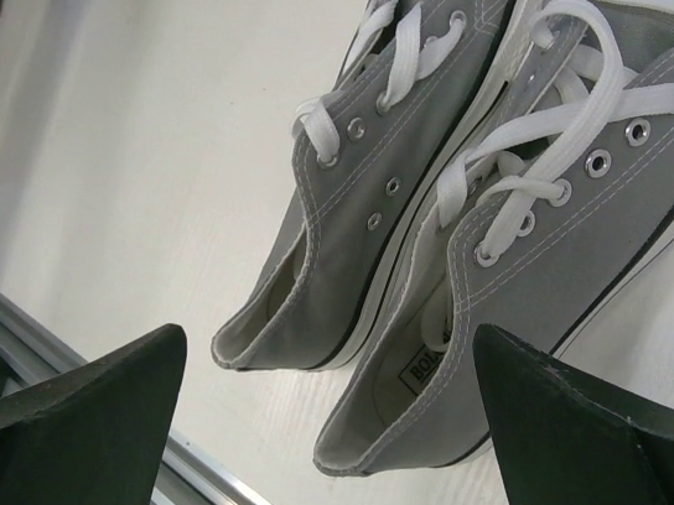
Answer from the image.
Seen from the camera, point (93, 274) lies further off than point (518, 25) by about 0.180 m.
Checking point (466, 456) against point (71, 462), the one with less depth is point (71, 462).
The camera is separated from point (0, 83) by 0.533 m.
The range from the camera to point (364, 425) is 0.186 m.
